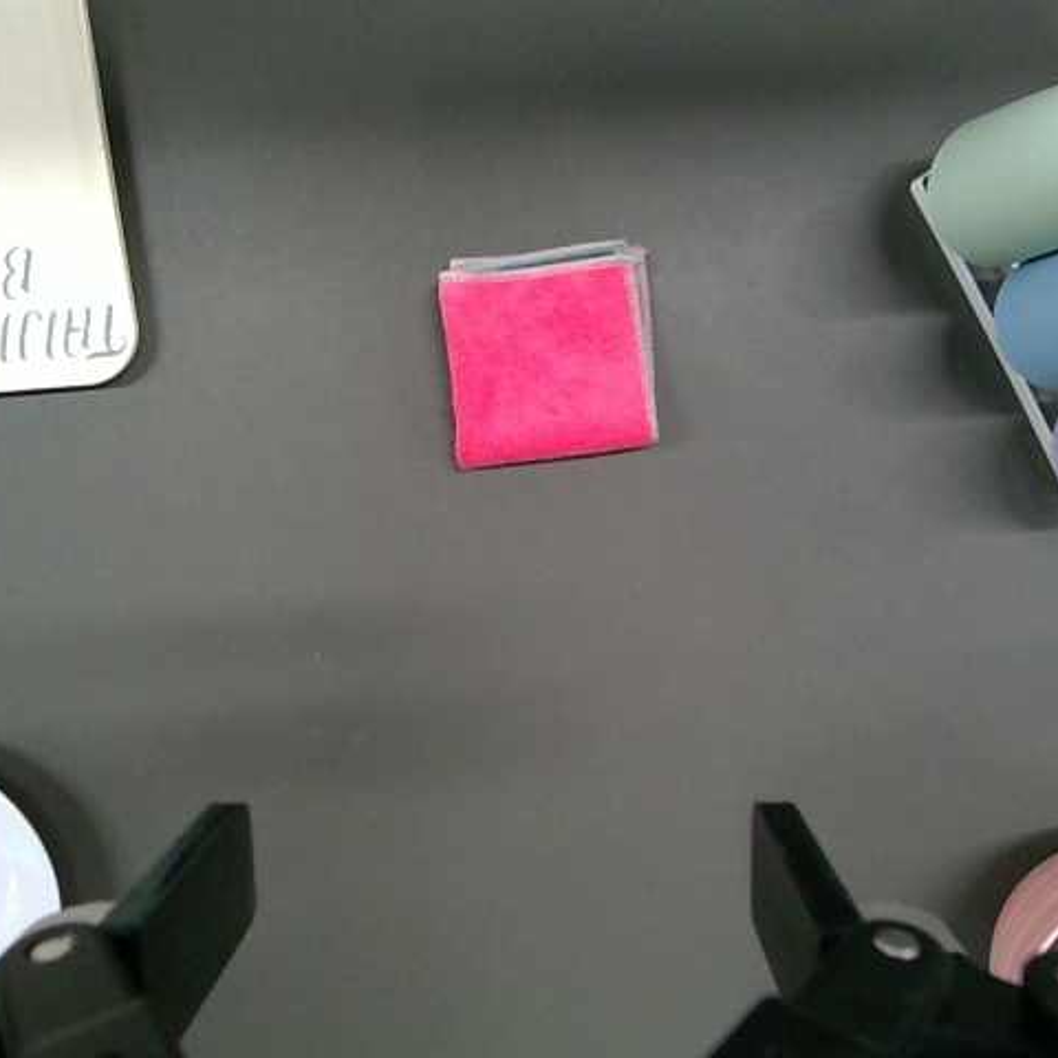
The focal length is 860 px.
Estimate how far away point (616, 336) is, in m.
0.50
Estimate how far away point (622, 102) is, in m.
0.49
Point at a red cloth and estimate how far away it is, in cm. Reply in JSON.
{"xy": [547, 340], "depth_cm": 50.3}
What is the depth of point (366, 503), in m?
0.54
